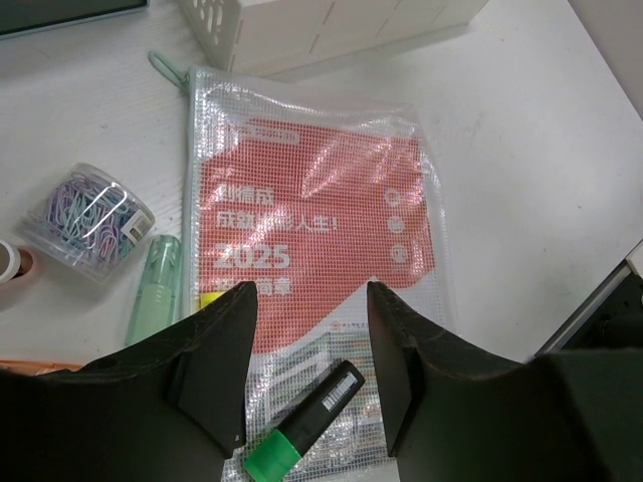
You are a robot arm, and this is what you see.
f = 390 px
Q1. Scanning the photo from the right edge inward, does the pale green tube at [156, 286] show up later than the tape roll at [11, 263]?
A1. no

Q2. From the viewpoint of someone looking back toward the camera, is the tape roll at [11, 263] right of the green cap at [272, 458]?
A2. yes

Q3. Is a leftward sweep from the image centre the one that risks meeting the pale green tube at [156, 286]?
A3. yes

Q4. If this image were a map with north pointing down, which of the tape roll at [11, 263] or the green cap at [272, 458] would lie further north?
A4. the green cap

